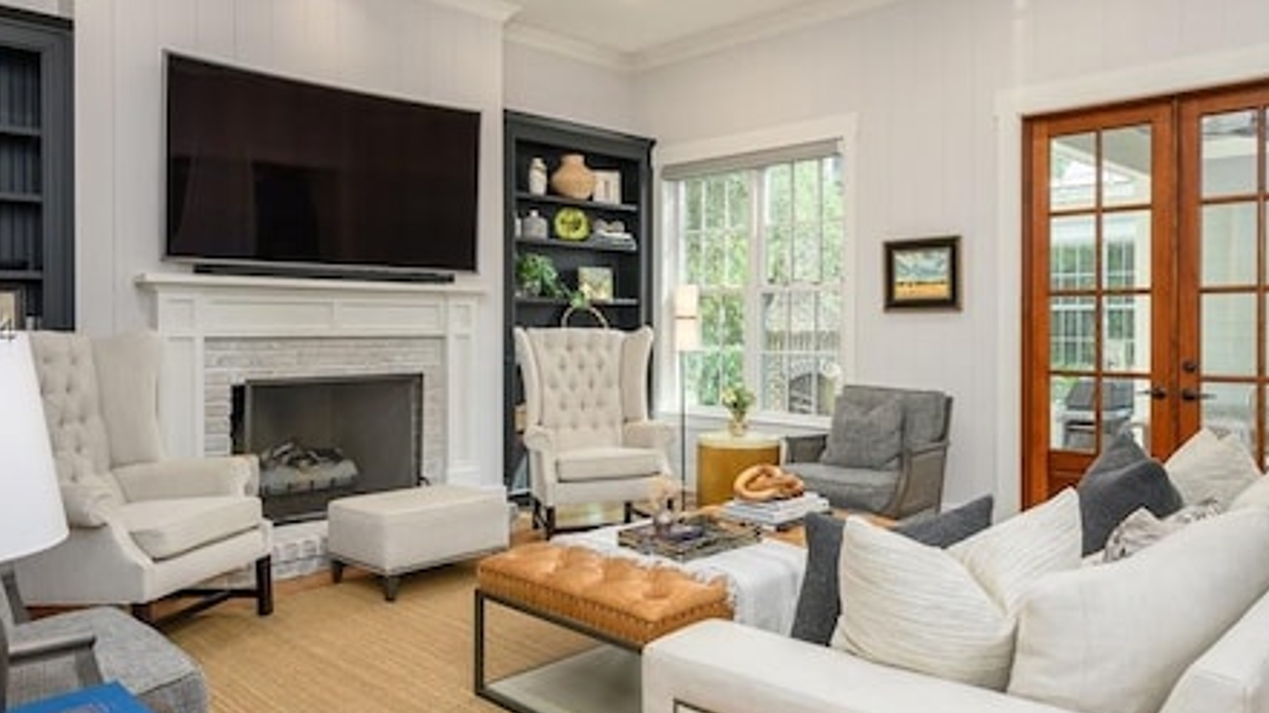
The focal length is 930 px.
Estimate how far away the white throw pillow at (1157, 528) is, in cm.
186.6
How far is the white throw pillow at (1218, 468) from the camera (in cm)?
259.8
